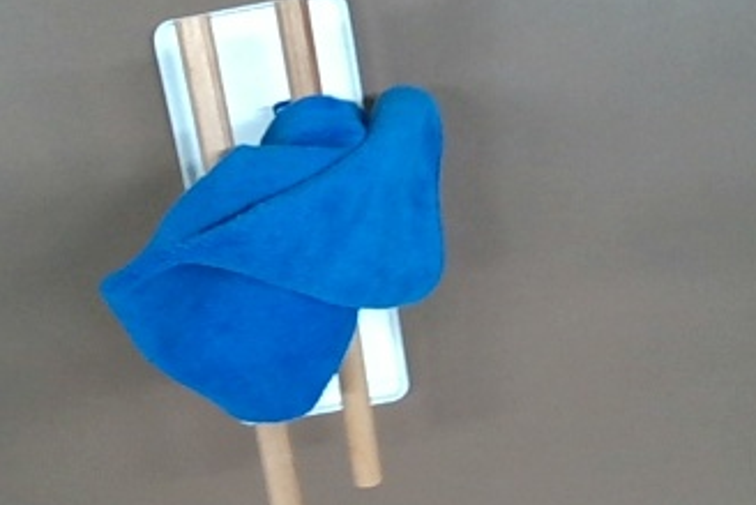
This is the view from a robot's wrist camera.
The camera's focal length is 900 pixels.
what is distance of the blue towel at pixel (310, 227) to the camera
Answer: 13.4 in, roughly.
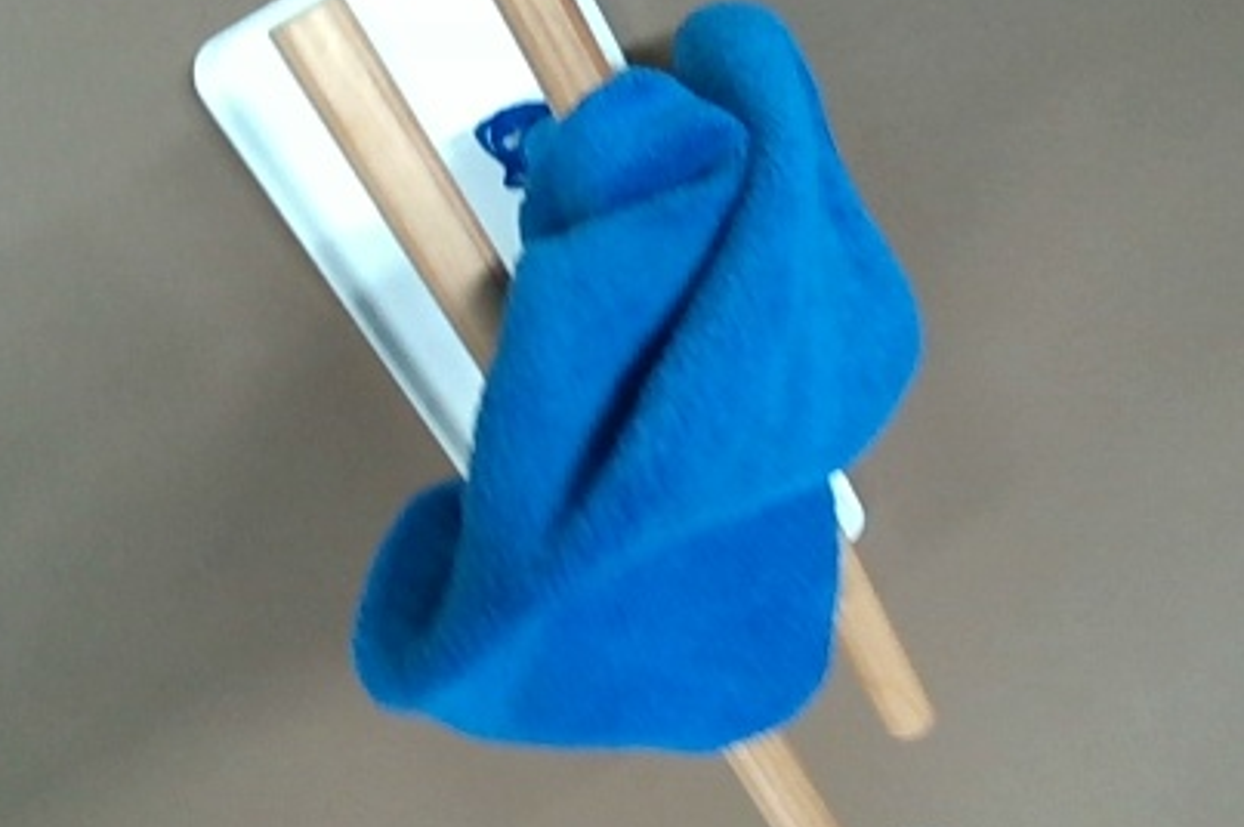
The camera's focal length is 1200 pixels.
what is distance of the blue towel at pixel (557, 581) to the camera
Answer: 6.9 in, roughly.
